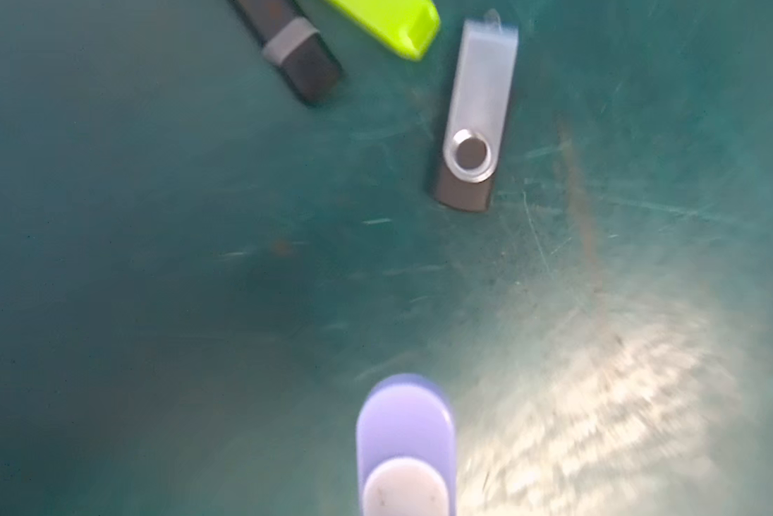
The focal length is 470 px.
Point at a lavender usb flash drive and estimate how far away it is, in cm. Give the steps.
Location: (404, 428)
Endpoints: (360, 513), (455, 513)
Apparent size = 455 − 360 = 95 px
True size ≈ 1.6 cm
Depth = focal length × true size ÷ apparent size = 470 × 1.6 ÷ 95 = 7.9 cm
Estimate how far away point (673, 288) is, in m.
0.155
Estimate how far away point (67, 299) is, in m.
0.171
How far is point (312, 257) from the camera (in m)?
0.163
